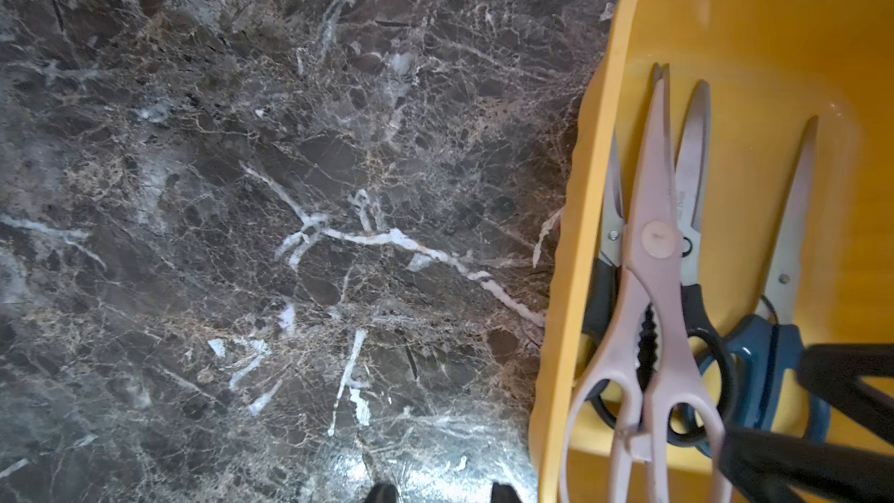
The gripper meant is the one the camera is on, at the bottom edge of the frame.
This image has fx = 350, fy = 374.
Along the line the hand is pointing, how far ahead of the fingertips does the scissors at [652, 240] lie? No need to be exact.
0.09 metres

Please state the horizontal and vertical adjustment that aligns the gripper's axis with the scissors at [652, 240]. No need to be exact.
right: 0.09 metres and up: 0.04 metres

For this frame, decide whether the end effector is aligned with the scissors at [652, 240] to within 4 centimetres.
no

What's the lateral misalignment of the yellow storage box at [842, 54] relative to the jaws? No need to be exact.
right: 0.19 metres

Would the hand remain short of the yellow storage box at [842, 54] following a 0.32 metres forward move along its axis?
no

